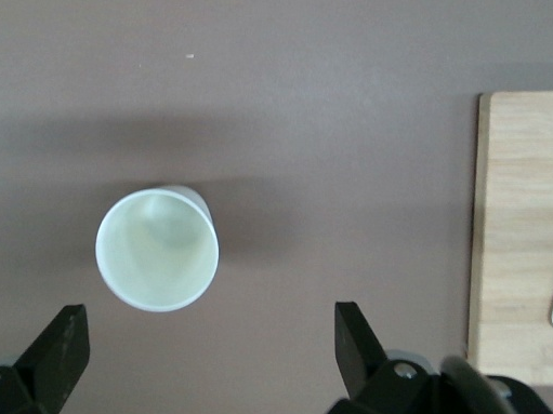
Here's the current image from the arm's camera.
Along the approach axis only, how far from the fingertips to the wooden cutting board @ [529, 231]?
15.7 cm.
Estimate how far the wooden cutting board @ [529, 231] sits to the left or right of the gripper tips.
Right: 24.0 cm.
